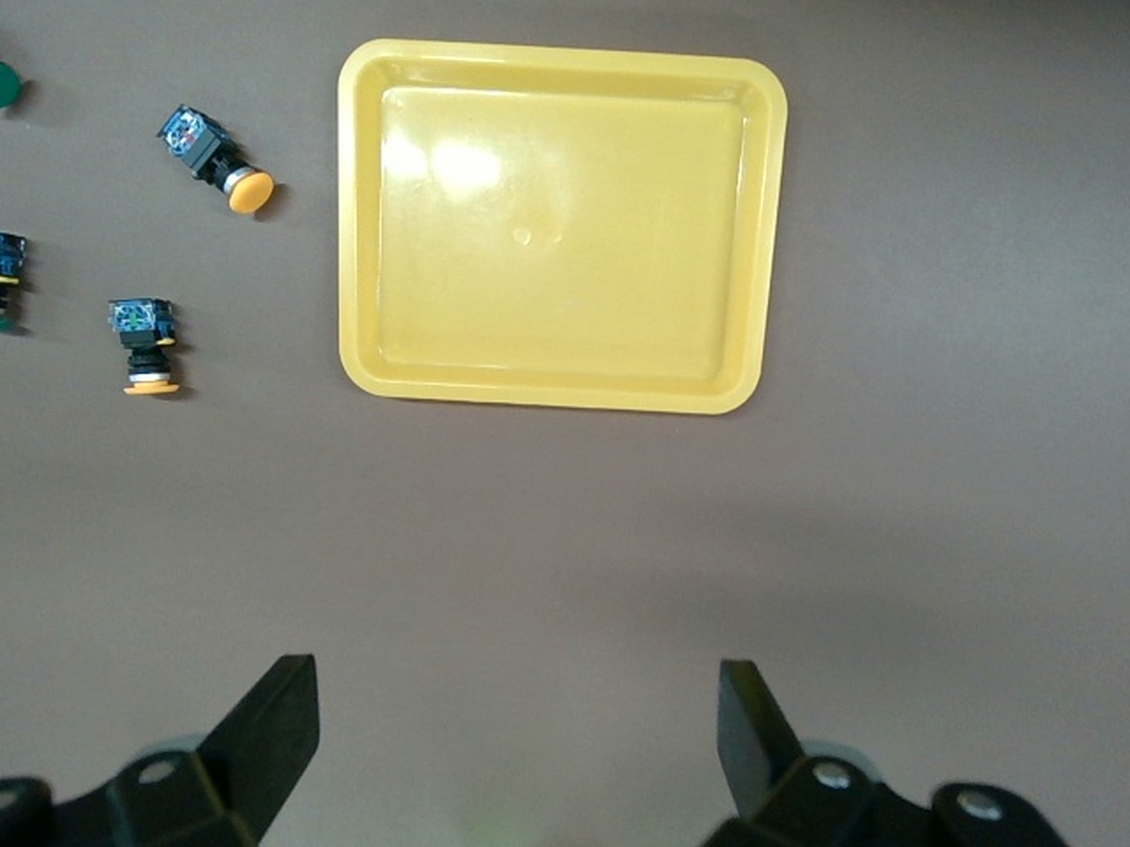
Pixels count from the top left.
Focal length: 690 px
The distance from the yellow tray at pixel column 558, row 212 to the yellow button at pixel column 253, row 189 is twenty-four centimetres.
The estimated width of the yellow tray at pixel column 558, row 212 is thirty-four centimetres.
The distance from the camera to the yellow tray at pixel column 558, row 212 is fifty-five centimetres.
